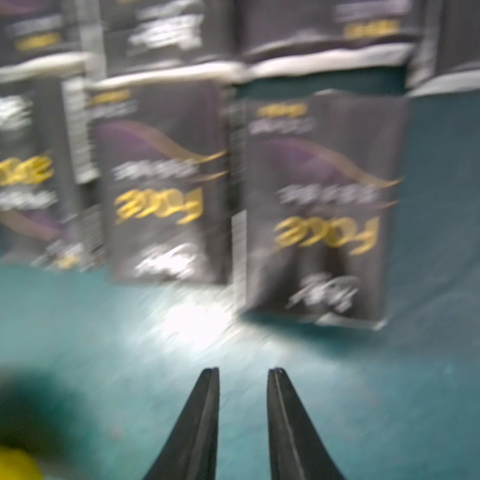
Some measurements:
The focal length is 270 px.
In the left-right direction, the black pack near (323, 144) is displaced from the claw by 2.5cm to the right.
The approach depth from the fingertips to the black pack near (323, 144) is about 1.6cm.
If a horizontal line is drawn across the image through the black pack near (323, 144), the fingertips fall below it.
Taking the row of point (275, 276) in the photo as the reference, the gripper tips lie below it.
